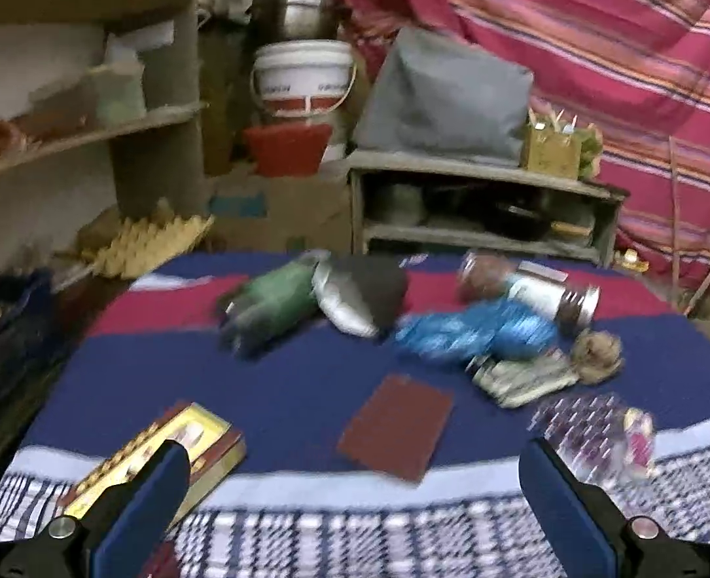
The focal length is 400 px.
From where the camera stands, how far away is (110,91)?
1.896 feet

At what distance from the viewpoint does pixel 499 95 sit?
0.935 meters

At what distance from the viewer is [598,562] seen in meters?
0.055

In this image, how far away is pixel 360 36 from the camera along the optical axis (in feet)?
3.892

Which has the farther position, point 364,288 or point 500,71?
point 500,71

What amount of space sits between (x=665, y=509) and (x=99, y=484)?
1.212 ft

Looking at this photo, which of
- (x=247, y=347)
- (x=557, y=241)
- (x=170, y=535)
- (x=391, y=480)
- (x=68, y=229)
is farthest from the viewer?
(x=557, y=241)

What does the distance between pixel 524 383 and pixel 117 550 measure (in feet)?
0.982

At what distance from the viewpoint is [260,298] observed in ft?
1.124

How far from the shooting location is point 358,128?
1.153 meters

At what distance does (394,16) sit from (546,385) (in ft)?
4.234

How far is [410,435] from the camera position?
250mm

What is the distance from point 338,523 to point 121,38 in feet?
3.471

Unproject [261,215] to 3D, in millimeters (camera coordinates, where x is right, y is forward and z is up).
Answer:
(-220, 934, 177)

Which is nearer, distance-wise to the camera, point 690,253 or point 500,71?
point 500,71

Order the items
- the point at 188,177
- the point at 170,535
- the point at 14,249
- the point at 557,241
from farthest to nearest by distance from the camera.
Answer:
the point at 557,241, the point at 188,177, the point at 14,249, the point at 170,535

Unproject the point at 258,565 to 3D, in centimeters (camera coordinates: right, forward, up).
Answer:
(-5.2, 17.5, -14.6)

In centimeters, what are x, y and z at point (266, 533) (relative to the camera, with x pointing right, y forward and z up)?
(-5.1, 19.4, -13.6)

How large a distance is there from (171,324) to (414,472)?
11.20 inches

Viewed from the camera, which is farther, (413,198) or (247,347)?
(413,198)

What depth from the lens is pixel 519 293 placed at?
380mm

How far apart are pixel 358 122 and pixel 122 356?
1020mm

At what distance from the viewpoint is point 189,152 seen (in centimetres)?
85.1
